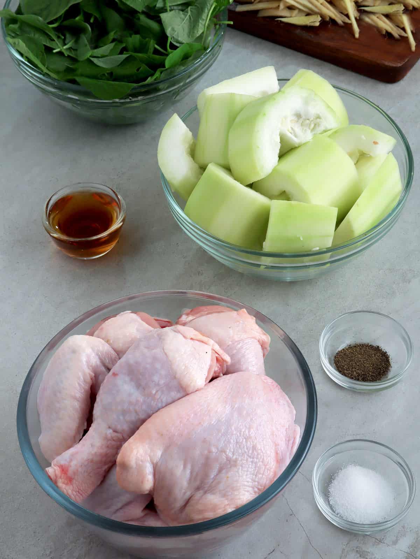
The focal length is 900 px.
The image puts the bowl of bottle gourd @ (288, 183) at a depth of 71.9 cm.
The range from the camera to the bottle gourd chunk @ (275, 130) is 72.5 cm.
From the viewpoint of this photo, the small glass bowl @ (370, 461) is 66.9 cm away.
The range from the camera to the glass bowl @ (310, 258) is 71.2 cm.
From where the picture was taken, the small bowl of salt @ (363, 486) is about 65.4 cm away.
